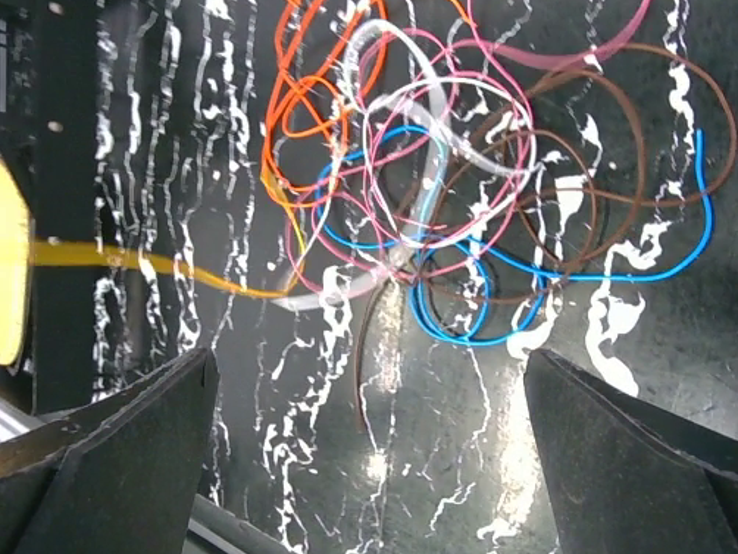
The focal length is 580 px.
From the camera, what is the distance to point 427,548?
0.329 m

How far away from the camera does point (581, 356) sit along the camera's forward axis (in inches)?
10.64

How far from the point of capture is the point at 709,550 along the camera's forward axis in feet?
0.218

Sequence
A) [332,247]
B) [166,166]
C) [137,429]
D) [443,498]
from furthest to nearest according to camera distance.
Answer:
1. [166,166]
2. [332,247]
3. [443,498]
4. [137,429]

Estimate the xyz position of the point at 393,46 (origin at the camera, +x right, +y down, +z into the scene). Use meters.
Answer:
(0.014, -0.133, 0.332)

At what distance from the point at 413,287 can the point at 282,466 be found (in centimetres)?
17.0

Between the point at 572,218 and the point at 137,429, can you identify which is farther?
the point at 572,218

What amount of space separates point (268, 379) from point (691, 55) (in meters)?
0.314

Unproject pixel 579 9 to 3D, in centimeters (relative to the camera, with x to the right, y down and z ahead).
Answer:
(9.8, -12.4, 26.5)

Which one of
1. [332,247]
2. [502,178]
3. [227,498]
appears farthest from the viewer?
[227,498]

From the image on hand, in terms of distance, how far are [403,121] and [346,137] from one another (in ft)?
0.141

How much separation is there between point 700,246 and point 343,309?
201 millimetres

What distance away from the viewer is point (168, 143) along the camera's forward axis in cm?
47.4

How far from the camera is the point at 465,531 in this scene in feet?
1.027

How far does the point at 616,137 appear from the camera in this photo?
257 millimetres

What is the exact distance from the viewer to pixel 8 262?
60.9 cm

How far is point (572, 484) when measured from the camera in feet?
0.369

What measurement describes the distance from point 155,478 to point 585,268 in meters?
0.218

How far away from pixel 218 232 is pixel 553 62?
0.268 meters

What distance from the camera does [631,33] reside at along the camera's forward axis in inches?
9.92

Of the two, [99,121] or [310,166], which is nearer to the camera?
[310,166]

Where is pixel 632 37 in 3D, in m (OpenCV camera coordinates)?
(0.116, -0.106, 0.251)

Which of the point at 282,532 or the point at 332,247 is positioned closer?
the point at 332,247
